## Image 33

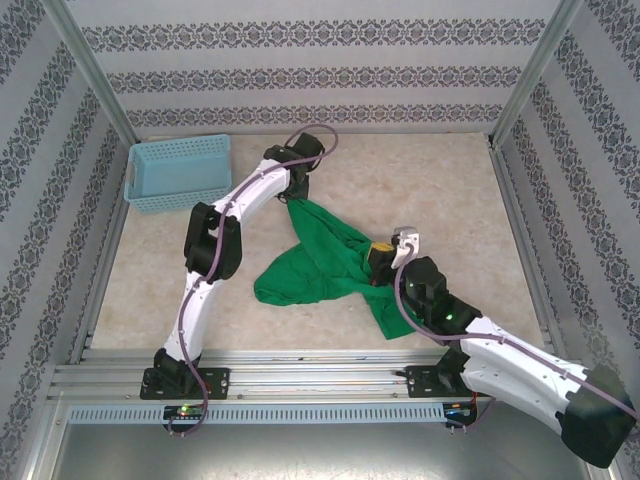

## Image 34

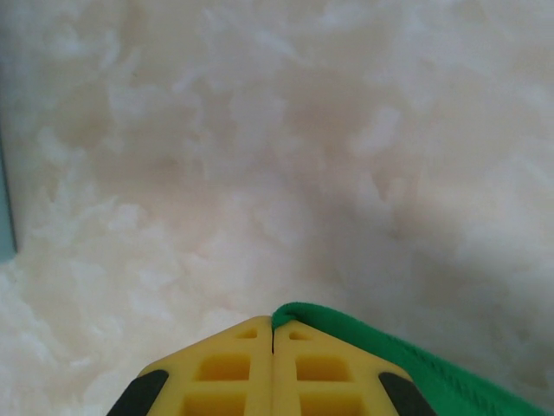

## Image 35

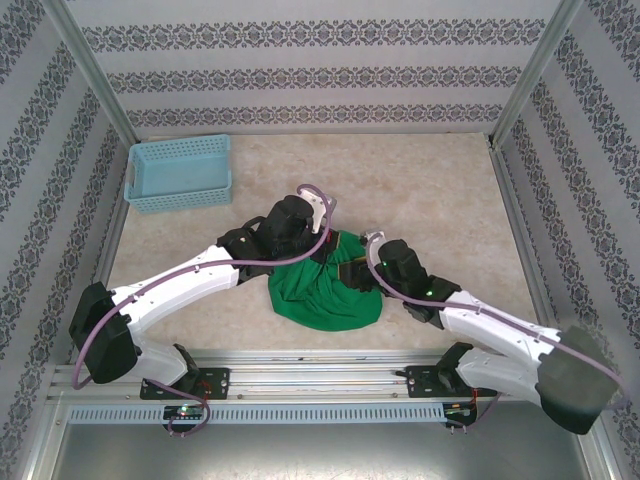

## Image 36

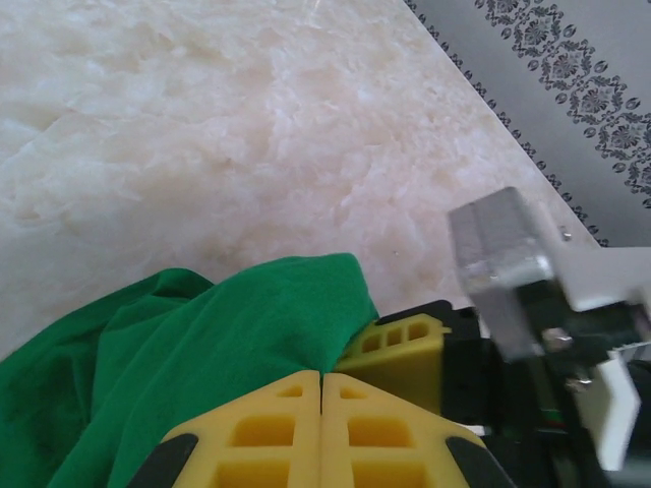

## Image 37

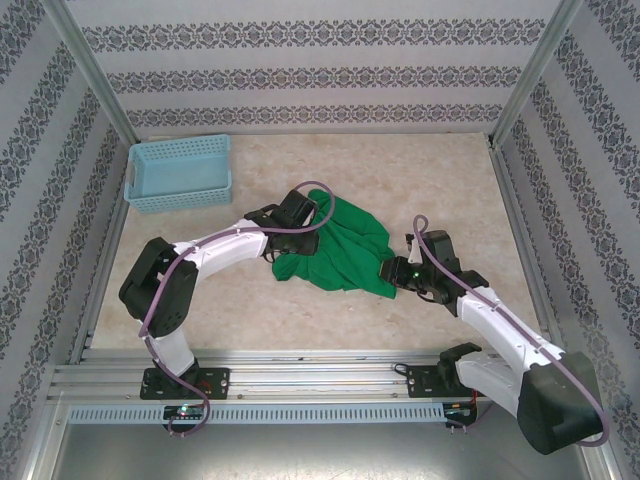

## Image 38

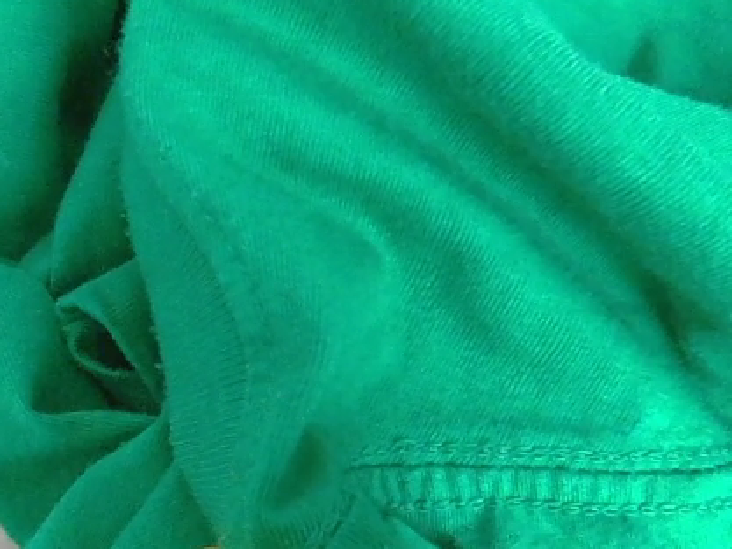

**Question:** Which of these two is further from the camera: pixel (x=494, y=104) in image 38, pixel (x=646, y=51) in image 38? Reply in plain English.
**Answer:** Between pixel (x=494, y=104) in image 38 and pixel (x=646, y=51) in image 38, the greater distance from the camera belongs to pixel (x=646, y=51) in image 38.

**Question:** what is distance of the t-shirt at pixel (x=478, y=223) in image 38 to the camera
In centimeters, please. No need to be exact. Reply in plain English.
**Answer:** The z-distance from the camera to the t-shirt at pixel (x=478, y=223) in image 38 is 10 centimetres.

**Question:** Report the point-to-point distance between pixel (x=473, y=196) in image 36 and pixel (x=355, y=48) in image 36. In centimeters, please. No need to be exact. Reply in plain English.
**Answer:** The estimated distance from pixel (x=355, y=48) in image 36 to pixel (x=473, y=196) in image 36 is 23 centimetres.

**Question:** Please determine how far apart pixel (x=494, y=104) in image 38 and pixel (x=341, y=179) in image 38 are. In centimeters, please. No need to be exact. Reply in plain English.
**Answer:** The distance separating pixel (x=494, y=104) in image 38 and pixel (x=341, y=179) in image 38 is roughly 2 centimetres.

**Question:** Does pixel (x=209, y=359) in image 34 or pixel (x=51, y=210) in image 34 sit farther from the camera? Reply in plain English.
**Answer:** Between pixel (x=209, y=359) in image 34 and pixel (x=51, y=210) in image 34, the more distant from the lens is pixel (x=51, y=210) in image 34.

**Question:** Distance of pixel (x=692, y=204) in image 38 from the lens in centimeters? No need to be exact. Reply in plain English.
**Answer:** The range from the camera to pixel (x=692, y=204) in image 38 is 10 centimetres.

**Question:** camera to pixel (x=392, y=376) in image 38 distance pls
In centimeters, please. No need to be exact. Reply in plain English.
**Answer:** Looking through the camera, pixel (x=392, y=376) in image 38 is about 9 centimetres away.

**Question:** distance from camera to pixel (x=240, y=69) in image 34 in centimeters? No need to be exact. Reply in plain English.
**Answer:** From where the picture was taken, pixel (x=240, y=69) in image 34 is about 16 centimetres away.

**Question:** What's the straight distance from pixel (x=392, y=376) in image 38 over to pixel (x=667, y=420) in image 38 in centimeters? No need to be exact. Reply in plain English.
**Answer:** distance from pixel (x=392, y=376) in image 38 to pixel (x=667, y=420) in image 38 is roughly 4 centimetres

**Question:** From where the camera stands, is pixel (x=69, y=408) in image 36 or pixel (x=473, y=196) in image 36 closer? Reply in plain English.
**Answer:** Between pixel (x=69, y=408) in image 36 and pixel (x=473, y=196) in image 36, the one that comes first in depth is pixel (x=69, y=408) in image 36.

